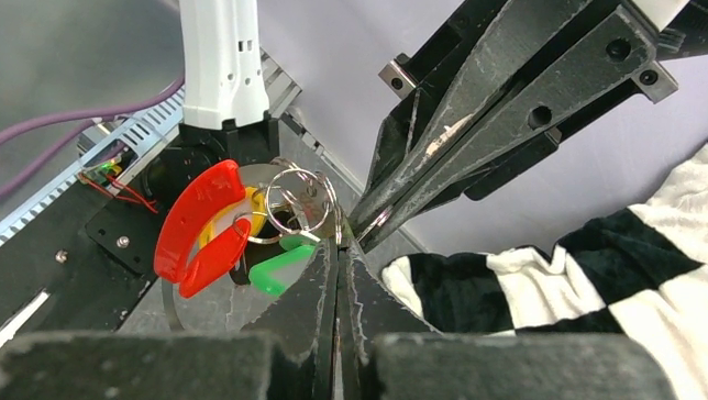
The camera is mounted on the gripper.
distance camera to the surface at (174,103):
55.7 cm
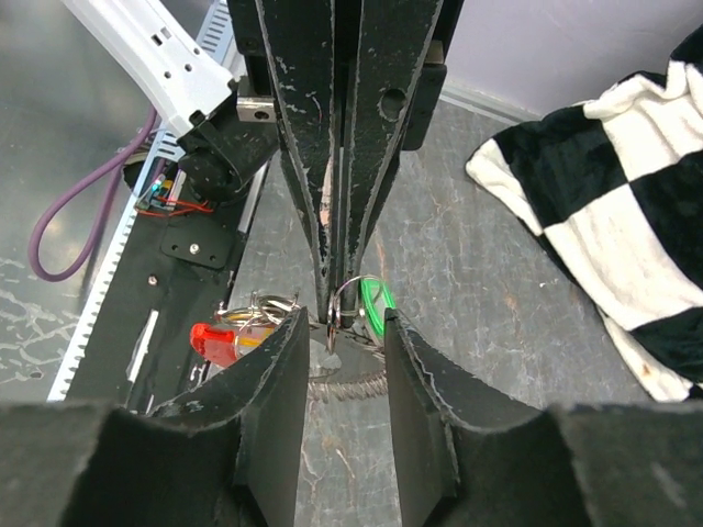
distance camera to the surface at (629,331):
59.4 cm
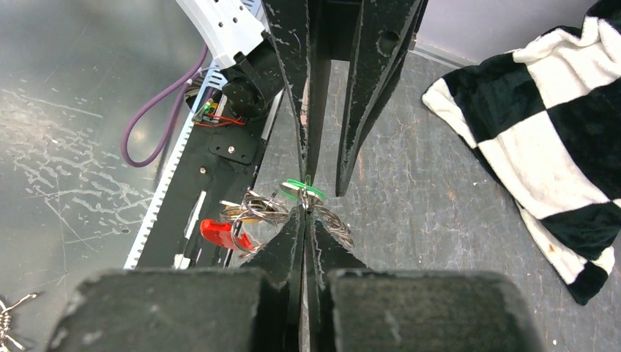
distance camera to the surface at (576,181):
47.2 cm
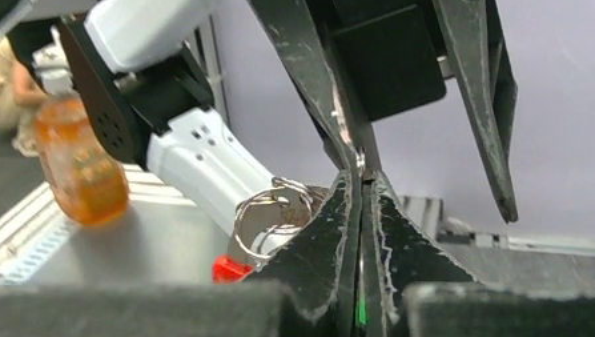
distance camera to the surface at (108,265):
73.4 cm
